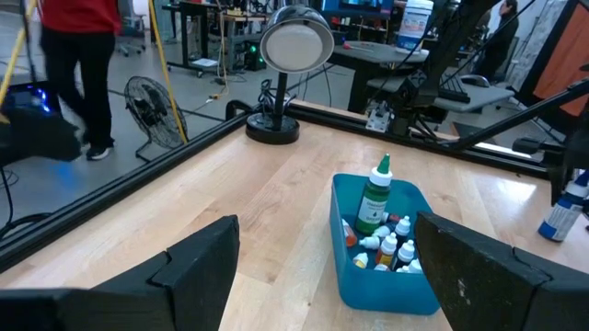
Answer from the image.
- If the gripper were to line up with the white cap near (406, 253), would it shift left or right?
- Right, as far as I can tell.
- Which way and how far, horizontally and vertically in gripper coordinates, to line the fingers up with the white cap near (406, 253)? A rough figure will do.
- Move the gripper 11 centimeters to the right and 15 centimeters down.
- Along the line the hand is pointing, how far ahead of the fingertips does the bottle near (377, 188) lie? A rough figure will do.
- That'd be 25 centimeters.
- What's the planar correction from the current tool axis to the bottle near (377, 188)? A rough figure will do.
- The in-plane displacement from the gripper axis to the bottle near (377, 188) amounts to 9 centimeters to the right and 10 centimeters down.
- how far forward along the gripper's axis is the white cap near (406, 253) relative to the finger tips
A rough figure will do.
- 19 centimeters forward.
